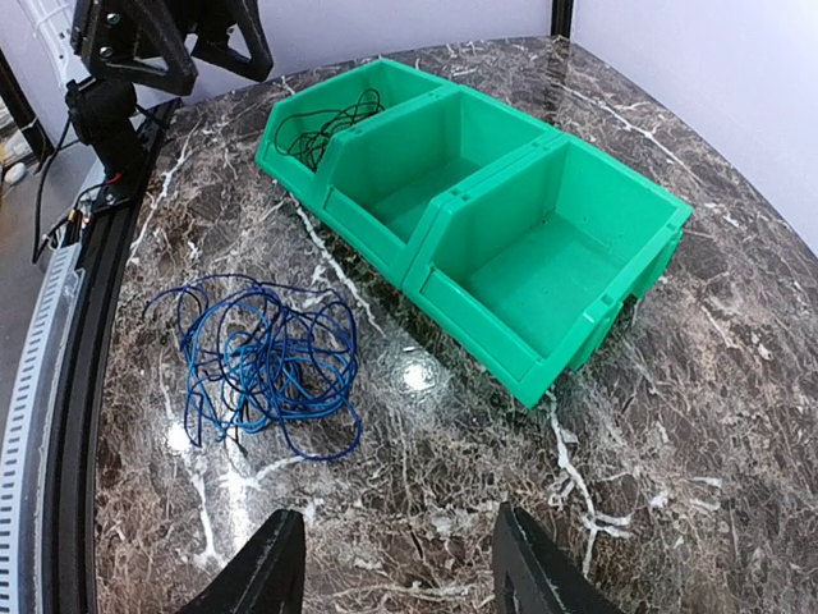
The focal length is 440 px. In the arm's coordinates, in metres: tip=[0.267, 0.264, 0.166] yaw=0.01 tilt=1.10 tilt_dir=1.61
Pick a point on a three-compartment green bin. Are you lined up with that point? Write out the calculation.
Three-compartment green bin: pixel (515, 230)
Spot straight below the gripper: (416, 567)
Gap right in the image ≈ 0.086 m
Gap up in the image ≈ 0.239 m
Image right, in the arm's axes = (cos(yaw), sin(yaw)) = (cos(0.01), sin(0.01)) = (1.000, 0.010)
Image up, in the arm's axes = (-sin(yaw), cos(yaw)) = (-0.010, 1.000)
Move = gap right * image right + gap up * image up = 0.086 * (1.000, 0.010) + 0.239 * (-0.010, 1.000) = (0.084, 0.240) m
New position = tip + move = (0.267, 0.264) + (0.084, 0.240) = (0.351, 0.504) m
Length of the move = sqrt(0.084^2 + 0.240^2) = 0.254 m
Lined up (within 0.02 m)? 0.254 >= 0.02, so no
